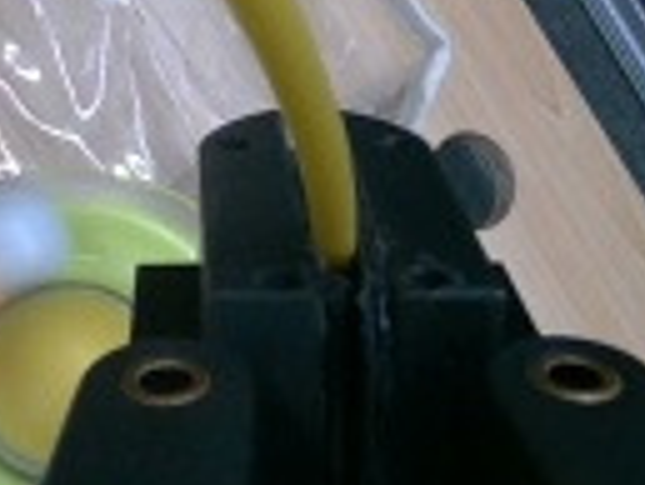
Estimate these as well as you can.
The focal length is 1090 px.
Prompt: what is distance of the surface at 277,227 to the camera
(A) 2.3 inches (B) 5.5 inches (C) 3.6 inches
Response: C

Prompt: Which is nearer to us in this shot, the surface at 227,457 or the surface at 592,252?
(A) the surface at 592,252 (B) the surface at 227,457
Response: B

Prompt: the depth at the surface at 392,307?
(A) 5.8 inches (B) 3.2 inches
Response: B

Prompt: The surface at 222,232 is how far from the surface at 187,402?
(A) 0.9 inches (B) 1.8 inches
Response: A

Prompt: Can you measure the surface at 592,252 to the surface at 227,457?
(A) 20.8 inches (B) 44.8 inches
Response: A

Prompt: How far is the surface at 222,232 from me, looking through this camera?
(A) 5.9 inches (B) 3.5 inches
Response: B

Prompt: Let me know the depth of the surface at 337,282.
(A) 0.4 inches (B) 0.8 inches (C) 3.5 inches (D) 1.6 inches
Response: C

